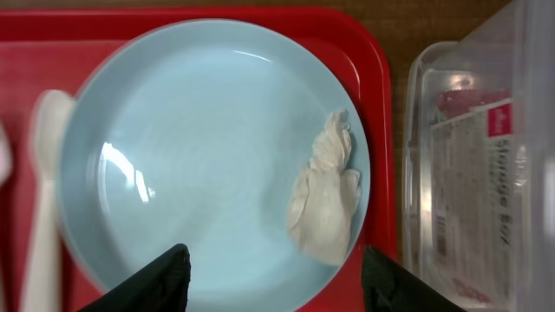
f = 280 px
If the image were mirrored left to right before planning, on which side, left or right, would the barcode appear?
left
Seen from the wrist camera, should the robot steer its gripper right or left to retreat from the barcode?
left
